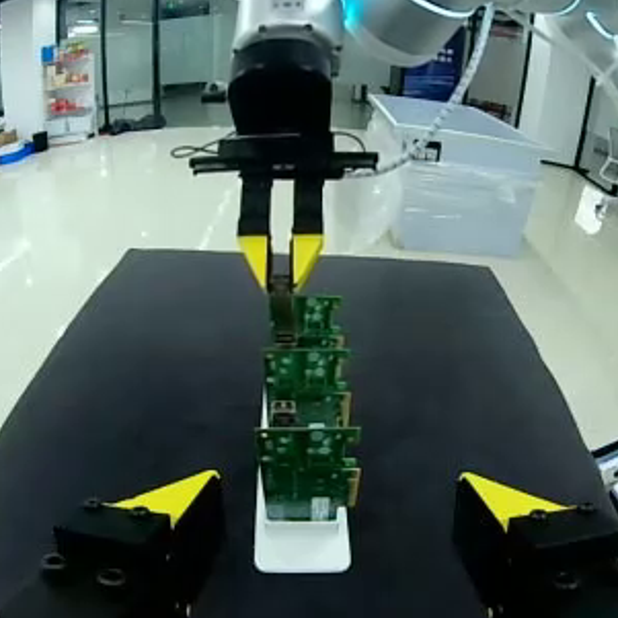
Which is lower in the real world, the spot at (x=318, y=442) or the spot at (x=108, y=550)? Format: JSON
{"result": "spot at (x=318, y=442)"}
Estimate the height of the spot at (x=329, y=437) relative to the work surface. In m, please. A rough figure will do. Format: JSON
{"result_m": 0.14}
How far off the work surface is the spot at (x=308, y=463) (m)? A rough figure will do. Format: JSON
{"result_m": 0.12}
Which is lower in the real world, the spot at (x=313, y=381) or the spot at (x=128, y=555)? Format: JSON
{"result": "spot at (x=313, y=381)"}
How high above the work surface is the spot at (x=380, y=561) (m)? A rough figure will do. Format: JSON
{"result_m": 0.00}
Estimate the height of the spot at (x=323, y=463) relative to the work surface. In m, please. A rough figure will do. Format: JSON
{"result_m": 0.12}
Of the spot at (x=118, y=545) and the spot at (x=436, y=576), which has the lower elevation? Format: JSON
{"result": "spot at (x=436, y=576)"}
